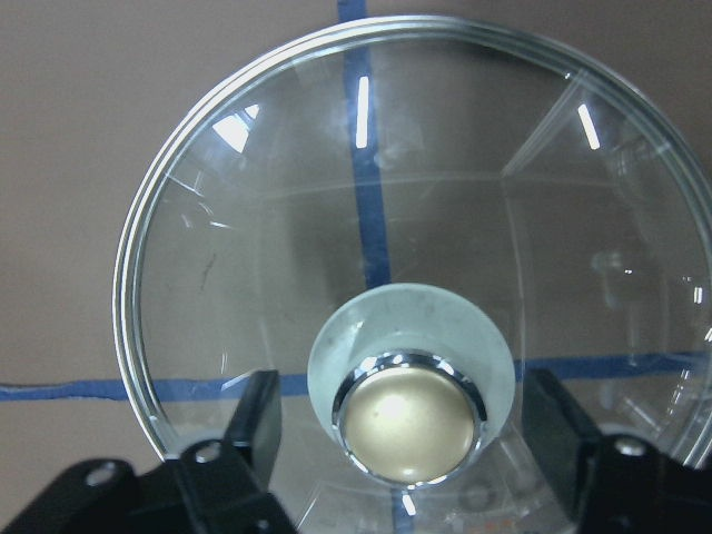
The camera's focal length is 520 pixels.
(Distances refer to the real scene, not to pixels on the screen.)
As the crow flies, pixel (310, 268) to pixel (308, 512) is 115 mm.
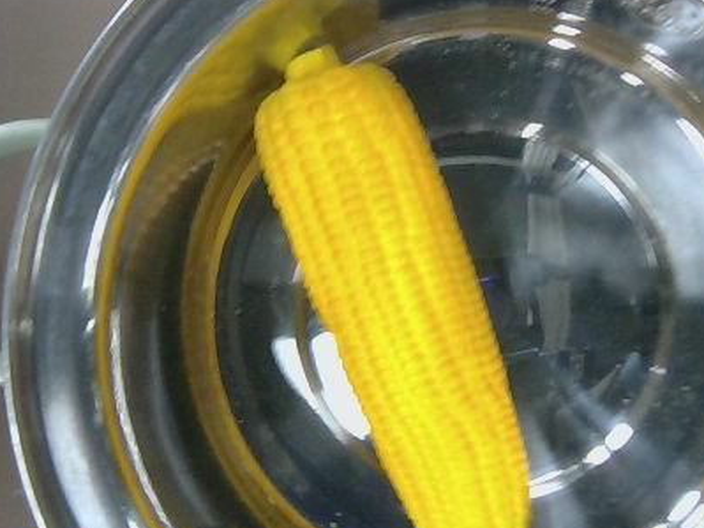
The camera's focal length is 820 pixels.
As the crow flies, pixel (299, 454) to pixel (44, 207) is 129 mm.
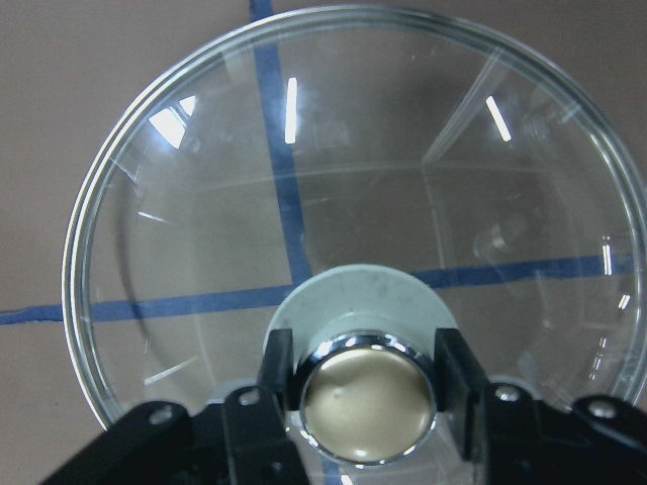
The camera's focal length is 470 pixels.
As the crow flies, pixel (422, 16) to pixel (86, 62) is 145 mm.
